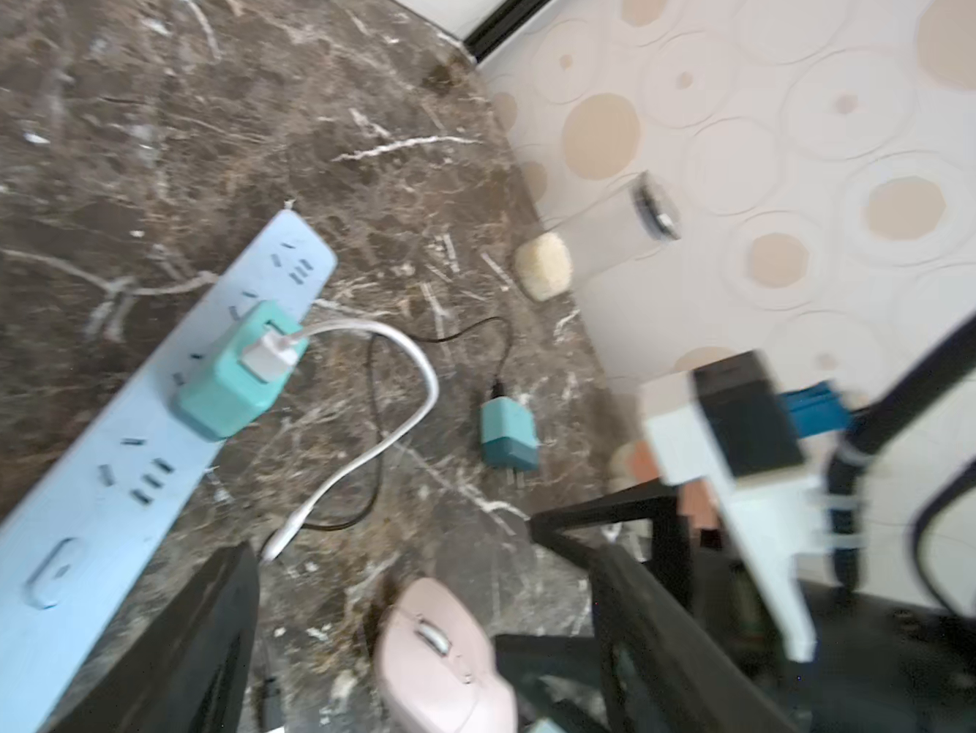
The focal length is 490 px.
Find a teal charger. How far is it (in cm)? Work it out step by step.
Position in the image: (222, 399)
Edge pixels: (214, 346), (272, 403)
Apparent span = sqrt((272 - 214)**2 + (403 - 346)**2) = 81 px
Physical span ~ 2.9 cm
Depth = focal length * physical span / apparent span = 490 * 2.9 / 81 = 17.5 cm
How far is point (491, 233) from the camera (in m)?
0.531
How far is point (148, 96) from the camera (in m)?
0.284
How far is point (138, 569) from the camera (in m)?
0.174
